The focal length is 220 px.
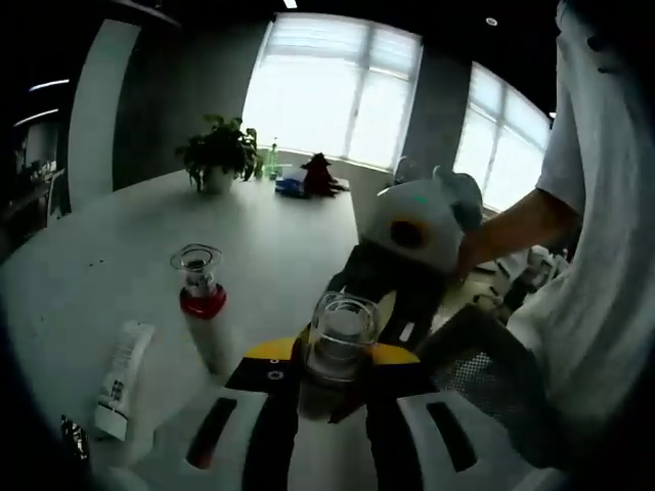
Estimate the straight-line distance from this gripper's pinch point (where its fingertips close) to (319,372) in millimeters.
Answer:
29

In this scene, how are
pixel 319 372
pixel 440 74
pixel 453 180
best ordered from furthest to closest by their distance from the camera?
pixel 440 74, pixel 453 180, pixel 319 372

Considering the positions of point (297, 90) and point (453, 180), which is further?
point (297, 90)

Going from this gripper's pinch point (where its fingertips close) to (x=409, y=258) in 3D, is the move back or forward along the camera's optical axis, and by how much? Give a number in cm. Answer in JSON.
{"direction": "forward", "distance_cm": 3.1}

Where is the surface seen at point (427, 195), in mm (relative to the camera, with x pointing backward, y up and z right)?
(-134, 34, 64)

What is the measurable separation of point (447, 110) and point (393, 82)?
68.9 cm

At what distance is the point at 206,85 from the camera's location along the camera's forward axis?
1712 millimetres

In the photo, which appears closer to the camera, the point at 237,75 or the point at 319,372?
the point at 319,372

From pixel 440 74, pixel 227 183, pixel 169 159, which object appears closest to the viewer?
pixel 227 183

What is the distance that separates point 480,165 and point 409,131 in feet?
3.495

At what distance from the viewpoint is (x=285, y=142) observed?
7.142 feet

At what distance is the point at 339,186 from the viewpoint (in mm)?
1309

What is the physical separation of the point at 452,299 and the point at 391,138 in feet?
6.015

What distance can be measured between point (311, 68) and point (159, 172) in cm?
233.2

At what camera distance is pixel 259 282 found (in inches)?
15.28

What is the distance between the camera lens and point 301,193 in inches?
39.84

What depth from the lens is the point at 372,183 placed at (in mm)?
2259

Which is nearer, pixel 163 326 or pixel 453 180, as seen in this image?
pixel 453 180

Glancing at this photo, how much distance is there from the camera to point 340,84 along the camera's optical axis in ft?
6.125

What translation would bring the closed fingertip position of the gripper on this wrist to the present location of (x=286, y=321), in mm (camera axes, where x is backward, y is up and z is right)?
(-195, -68, -70)

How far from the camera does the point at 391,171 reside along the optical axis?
224.3 cm

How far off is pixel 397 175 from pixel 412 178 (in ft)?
0.610

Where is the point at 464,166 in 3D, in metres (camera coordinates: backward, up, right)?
(-2.163, 0.968, 1.601)

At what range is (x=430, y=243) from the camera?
13.7 cm

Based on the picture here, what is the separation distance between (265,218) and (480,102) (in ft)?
9.364

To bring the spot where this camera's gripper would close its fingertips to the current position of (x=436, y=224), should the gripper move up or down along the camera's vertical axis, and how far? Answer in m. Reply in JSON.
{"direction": "up", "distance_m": 0.064}

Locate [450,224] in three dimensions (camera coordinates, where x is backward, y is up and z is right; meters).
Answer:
(-0.129, 0.014, 0.079)
